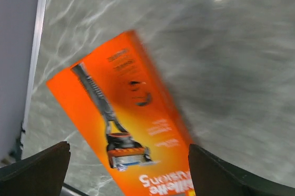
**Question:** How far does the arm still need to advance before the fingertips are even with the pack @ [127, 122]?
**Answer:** 4.9 centimetres.

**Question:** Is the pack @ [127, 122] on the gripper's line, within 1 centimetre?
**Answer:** No.

